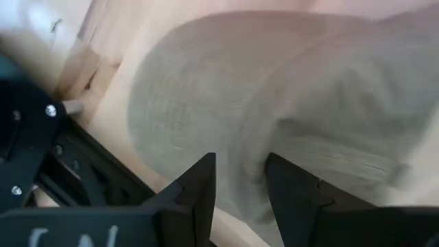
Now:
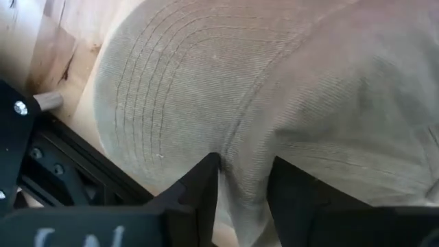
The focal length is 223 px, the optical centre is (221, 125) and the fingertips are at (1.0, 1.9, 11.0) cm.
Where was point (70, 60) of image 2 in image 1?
[94, 74]
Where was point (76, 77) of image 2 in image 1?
[97, 88]
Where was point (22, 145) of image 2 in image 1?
[46, 144]
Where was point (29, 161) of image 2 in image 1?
[49, 160]
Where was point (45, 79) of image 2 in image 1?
[70, 89]
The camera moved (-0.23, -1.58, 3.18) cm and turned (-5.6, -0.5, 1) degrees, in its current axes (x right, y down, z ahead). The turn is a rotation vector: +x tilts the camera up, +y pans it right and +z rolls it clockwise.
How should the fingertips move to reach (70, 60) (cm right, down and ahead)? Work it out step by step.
In image 1: (94, 74)
Lens distortion: small
Corrected for the turn = (94, 74) rotated by (5.6, 0.5, -1) degrees = (92, 53)
Disparity in x = 92 - 70 = 22 px
Pixels from centre = 92 - 221 = -129 px
Depth = (focal length * move right - pixels from centre * move ahead) / disparity = (223 * (-0.23) - (-129) * 3.18) / 22 = (-51.29 - (-410.22)) / 22 = 358.93 / 22 = 16.3 cm
Right of the camera ~ -11.2 cm
Down from the camera ~ -4.8 cm
Offset = (right, down, depth) - fingertips = (-11.2, -4.8, 16.3) - (1.0, 1.9, 11.0) = (-12.2, -6.7, 5.3) cm
Would the fingertips close on that exact spot? no
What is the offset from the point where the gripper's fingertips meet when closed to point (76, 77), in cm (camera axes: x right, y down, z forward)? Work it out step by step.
In image 1: (97, 88)
Lens distortion: small
Corrected for the turn = (97, 88) rotated by (5.6, 0.5, -1) degrees = (96, 68)
Disparity in x = 96 - 76 = 20 px
Pixels from centre = 96 - 221 = -125 px
Depth = (focal length * move right - pixels from centre * move ahead) / disparity = (223 * (-0.23) - (-125) * 3.18) / 20 = (-51.29 - (-397.5)) / 20 = 346.21 / 20 = 17.3 cm
Right of the camera ~ -11.4 cm
Down from the camera ~ -3.8 cm
Offset = (right, down, depth) - fingertips = (-11.4, -3.8, 17.3) - (1.0, 1.9, 11.0) = (-12.4, -5.7, 6.3) cm
Would the fingertips close on that exact spot? no
